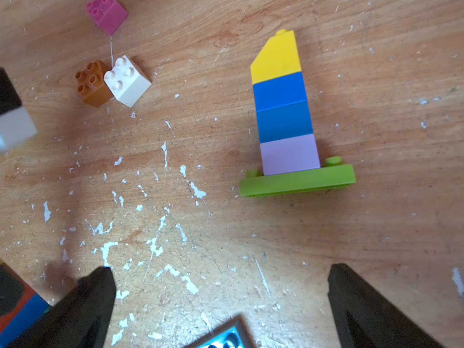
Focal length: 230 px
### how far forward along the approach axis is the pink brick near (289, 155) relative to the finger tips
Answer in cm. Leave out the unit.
5.7

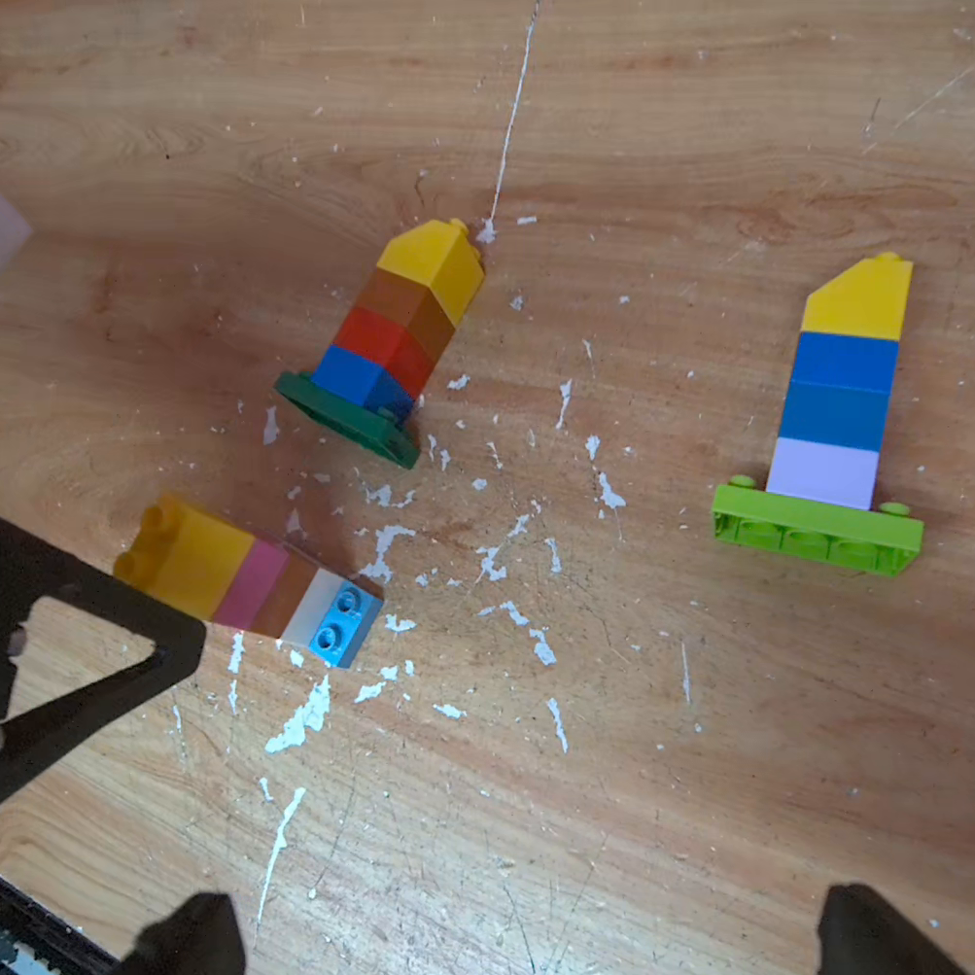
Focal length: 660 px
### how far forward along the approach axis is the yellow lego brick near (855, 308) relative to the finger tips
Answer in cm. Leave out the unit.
17.9

